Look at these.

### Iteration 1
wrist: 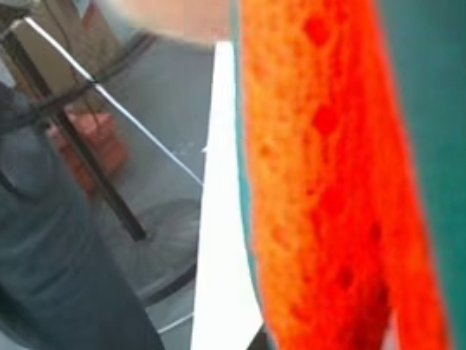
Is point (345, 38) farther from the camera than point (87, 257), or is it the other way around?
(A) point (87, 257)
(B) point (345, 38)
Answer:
A

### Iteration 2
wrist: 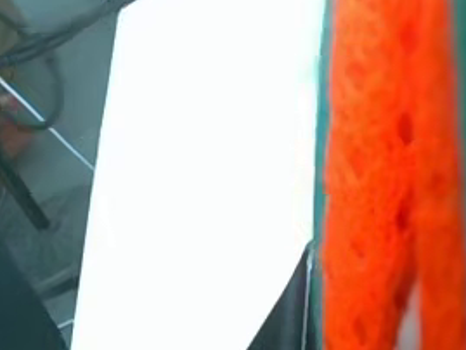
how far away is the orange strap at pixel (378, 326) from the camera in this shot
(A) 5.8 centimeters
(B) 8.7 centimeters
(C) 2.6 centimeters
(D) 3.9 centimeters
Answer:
A
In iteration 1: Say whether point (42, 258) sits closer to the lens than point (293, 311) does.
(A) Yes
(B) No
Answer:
B
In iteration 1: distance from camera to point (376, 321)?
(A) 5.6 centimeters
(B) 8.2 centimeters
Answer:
A
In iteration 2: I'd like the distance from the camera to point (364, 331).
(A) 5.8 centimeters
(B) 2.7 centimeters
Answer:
A
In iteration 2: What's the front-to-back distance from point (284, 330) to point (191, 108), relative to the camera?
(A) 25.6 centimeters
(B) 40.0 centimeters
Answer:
B
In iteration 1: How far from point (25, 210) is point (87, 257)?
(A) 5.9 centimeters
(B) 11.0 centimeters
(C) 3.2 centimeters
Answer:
B
